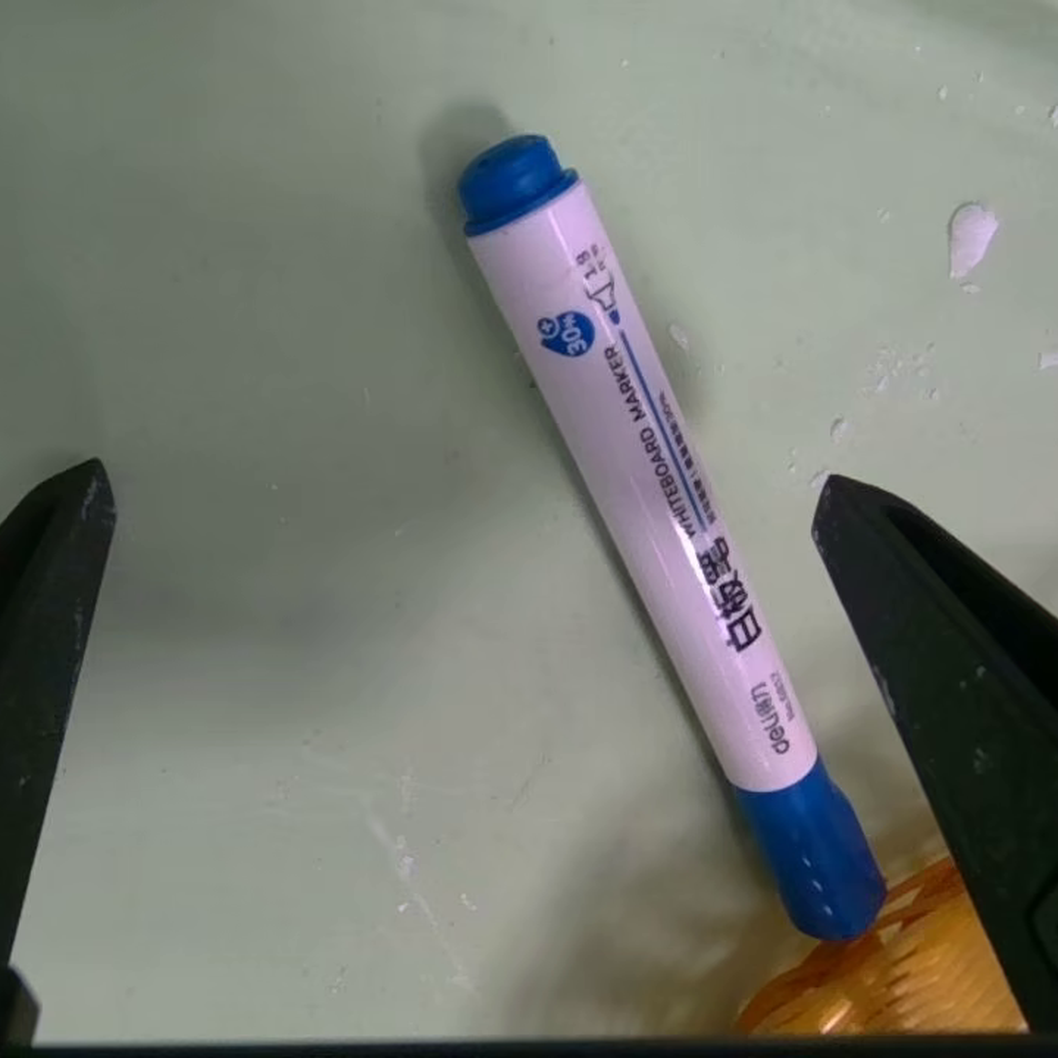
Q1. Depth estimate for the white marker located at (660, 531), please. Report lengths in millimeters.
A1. Looks like 135 millimeters.

